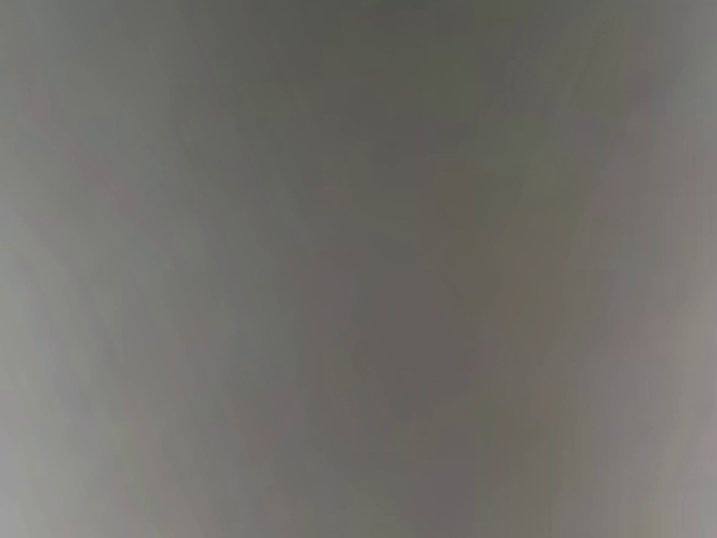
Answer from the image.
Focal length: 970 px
[INFO] distance camera to the leg near [276, 340]: 45 mm
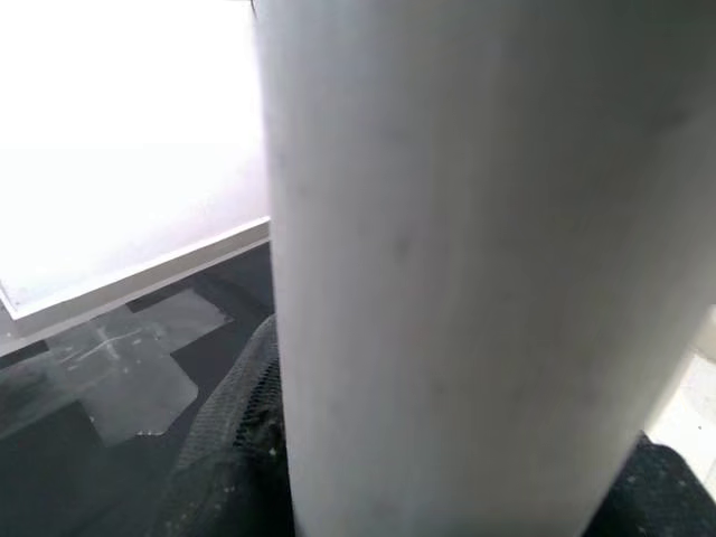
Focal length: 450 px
[INFO] distance camera to the point at [337, 368]: 53 mm
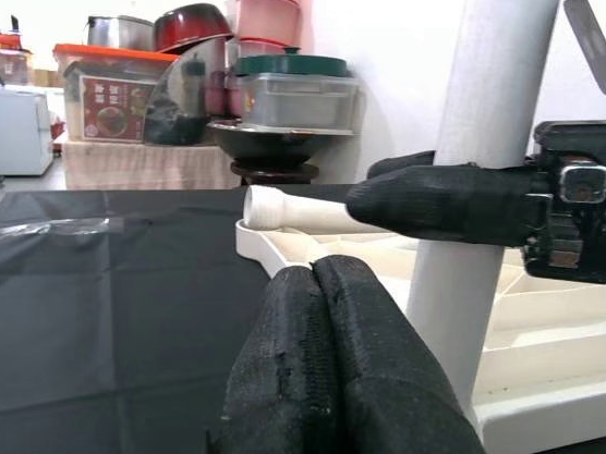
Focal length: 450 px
[INFO] distance camera to the upright leg near [487, 84]: 156 mm
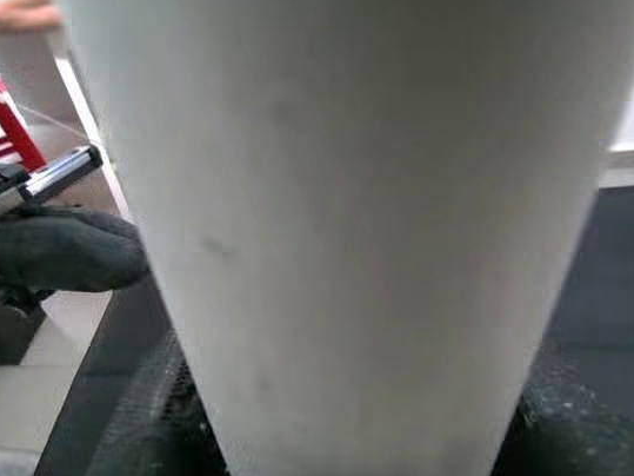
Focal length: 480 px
[INFO] distance camera to the leg near [334, 185]: 42 mm
